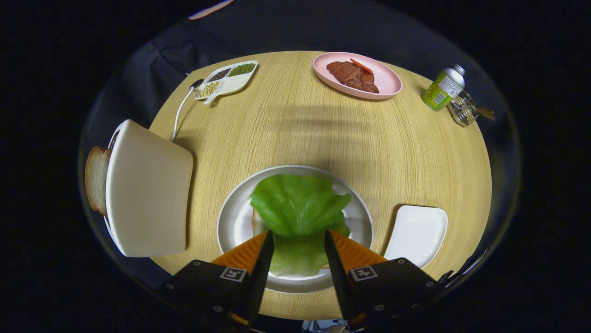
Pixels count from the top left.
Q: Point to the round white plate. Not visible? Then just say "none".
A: column 228, row 222
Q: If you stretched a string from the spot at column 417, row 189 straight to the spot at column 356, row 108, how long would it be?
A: 19.6 centimeters
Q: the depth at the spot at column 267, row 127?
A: 24.3 centimeters
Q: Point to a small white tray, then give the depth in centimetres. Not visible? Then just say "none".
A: column 418, row 233, 17.0 centimeters
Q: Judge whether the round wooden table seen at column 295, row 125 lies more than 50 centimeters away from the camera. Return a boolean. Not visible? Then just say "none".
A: False
